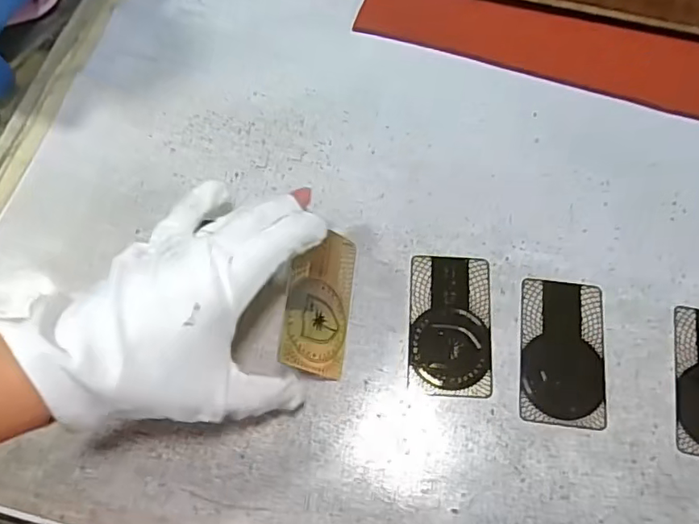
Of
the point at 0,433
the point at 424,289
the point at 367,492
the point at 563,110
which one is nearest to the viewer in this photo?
the point at 0,433

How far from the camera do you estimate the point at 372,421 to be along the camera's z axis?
12.02 inches

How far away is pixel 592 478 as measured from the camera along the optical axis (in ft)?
0.949

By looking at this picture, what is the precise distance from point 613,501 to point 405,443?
0.113 metres

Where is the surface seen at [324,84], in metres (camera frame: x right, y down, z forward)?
(-0.018, -0.130, 0.400)

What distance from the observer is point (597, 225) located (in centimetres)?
34.8

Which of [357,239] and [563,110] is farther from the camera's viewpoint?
[563,110]

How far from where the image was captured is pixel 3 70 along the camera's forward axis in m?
0.398

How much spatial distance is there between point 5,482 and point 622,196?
404 mm

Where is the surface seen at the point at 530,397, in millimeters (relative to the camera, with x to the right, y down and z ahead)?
(103, 77, 306)

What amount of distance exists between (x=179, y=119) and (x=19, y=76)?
0.136m

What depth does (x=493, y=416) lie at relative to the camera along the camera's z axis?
0.305m

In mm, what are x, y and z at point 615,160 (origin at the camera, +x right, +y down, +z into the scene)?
(182, -69, 367)

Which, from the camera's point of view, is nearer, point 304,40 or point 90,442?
point 90,442

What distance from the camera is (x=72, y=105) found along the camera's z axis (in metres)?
0.397

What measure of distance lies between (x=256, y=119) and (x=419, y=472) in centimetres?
25.5

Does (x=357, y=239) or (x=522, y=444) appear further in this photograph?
(x=357, y=239)

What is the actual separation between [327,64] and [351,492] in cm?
29.3

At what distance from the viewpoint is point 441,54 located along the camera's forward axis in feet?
1.329

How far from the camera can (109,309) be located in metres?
0.247

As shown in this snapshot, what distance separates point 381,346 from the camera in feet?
1.058

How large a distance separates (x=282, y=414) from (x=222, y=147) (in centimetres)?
18.7

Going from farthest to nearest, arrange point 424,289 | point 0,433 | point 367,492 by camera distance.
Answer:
point 424,289, point 367,492, point 0,433
